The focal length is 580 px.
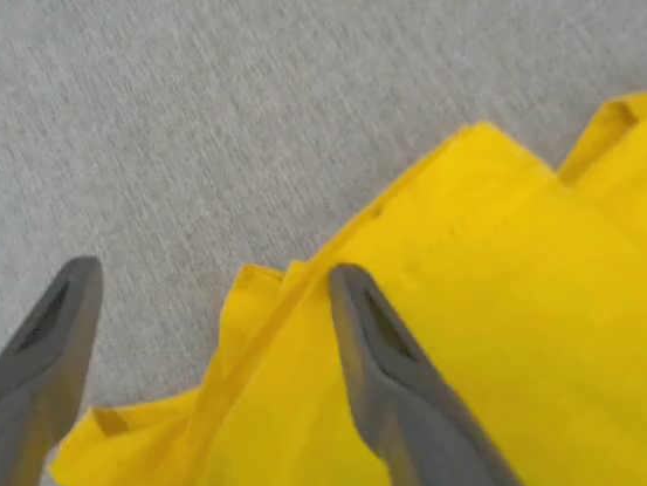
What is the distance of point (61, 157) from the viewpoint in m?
0.171

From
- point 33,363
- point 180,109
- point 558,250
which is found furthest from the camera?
point 180,109

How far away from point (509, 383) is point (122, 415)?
97mm

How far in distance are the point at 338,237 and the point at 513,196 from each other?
0.040 metres

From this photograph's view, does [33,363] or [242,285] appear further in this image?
[242,285]

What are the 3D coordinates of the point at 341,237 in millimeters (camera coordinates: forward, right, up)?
(146, 4, 1)

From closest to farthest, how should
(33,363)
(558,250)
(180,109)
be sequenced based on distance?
1. (33,363)
2. (558,250)
3. (180,109)

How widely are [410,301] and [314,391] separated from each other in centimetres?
3.1

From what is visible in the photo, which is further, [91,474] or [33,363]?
[91,474]

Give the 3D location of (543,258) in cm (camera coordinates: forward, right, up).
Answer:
(14.2, 4.7, -0.3)

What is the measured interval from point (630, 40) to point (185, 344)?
128mm

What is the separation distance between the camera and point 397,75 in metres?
0.150

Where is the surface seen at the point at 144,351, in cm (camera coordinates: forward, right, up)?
(15.8, -5.0, -3.1)

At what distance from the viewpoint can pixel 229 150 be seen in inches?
6.18

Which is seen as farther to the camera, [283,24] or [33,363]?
[283,24]

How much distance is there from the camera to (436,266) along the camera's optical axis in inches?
5.67

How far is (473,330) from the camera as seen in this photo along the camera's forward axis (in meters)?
0.143

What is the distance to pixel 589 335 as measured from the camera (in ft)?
0.458

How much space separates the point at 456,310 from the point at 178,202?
7.6 cm

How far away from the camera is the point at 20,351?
76mm

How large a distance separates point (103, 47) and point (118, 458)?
12.2 cm

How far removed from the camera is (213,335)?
15.3cm

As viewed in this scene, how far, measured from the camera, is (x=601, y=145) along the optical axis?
0.468 ft
